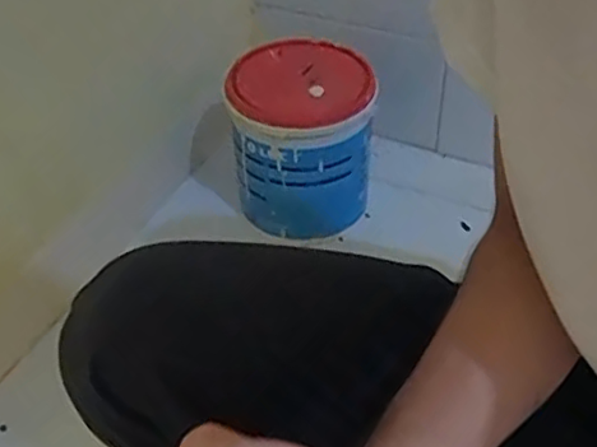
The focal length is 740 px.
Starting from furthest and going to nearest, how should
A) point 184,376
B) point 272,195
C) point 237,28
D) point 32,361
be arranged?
point 237,28
point 272,195
point 32,361
point 184,376

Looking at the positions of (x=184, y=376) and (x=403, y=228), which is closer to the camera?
(x=184, y=376)

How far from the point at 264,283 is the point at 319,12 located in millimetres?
681

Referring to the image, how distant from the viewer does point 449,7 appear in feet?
1.376

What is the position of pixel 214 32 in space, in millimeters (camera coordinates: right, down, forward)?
(-109, -250, 966)

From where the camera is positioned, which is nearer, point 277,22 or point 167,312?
point 167,312

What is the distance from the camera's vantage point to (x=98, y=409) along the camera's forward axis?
0.370 metres

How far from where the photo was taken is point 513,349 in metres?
0.372

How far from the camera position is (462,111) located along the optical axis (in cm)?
99.8

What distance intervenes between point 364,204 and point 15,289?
429 millimetres

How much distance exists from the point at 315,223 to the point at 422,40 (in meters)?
0.333

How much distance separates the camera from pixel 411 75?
3.459 feet

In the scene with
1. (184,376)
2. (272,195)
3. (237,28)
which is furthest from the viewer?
(237,28)

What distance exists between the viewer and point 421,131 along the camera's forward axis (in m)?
1.028

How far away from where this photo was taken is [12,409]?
0.770m

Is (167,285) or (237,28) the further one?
(237,28)

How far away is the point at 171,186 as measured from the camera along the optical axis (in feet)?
3.195

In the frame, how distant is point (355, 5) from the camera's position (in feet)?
3.462

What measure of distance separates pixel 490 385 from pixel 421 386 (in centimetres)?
3.3

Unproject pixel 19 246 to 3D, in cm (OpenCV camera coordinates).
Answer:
(-27.9, 2.3, 74.5)

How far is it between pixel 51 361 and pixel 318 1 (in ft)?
1.951

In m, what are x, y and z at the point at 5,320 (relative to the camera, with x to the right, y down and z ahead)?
(-0.300, 0.099, 0.764)

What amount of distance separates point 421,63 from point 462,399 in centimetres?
77.6
